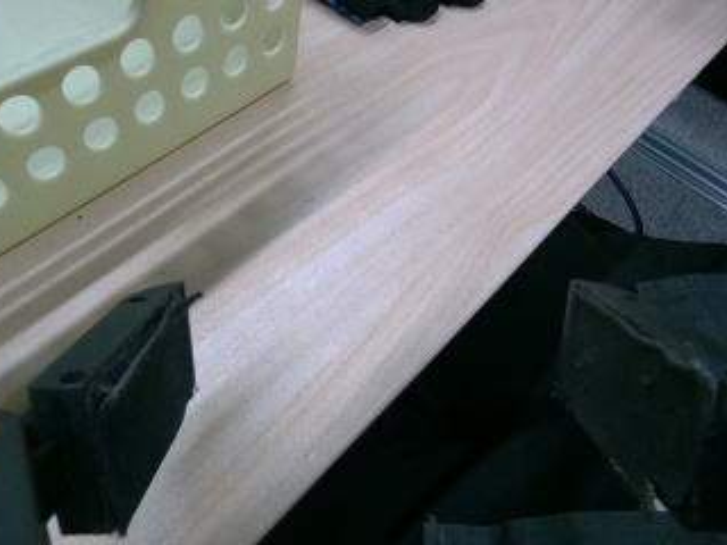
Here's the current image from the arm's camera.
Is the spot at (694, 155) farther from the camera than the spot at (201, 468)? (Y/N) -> Y
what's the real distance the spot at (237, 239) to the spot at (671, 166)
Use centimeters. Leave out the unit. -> 140
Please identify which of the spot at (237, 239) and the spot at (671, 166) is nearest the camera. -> spot at (237, 239)
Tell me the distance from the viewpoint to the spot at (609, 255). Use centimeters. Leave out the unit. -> 30
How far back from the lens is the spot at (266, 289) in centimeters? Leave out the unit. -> 13
